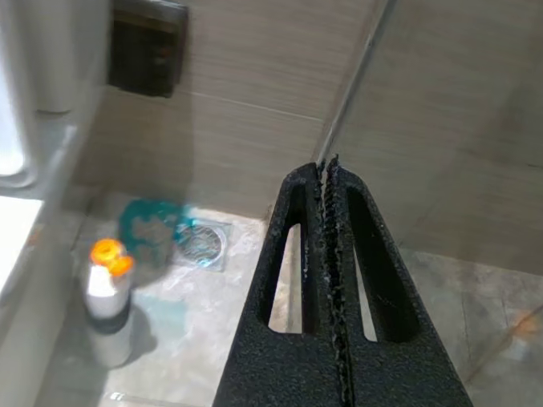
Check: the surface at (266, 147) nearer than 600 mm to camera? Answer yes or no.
no
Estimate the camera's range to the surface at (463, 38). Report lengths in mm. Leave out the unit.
653
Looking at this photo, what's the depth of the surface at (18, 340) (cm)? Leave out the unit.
60.9
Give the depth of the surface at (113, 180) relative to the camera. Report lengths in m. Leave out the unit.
0.931
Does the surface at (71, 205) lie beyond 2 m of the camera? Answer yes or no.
no
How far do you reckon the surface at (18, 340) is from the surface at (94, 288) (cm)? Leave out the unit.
11.6
